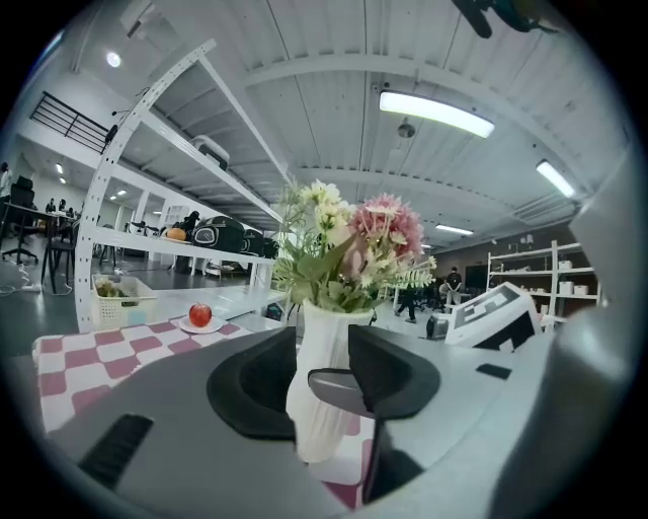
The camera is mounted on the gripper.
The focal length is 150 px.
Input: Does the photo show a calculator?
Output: no
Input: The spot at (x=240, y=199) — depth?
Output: 40.4 in
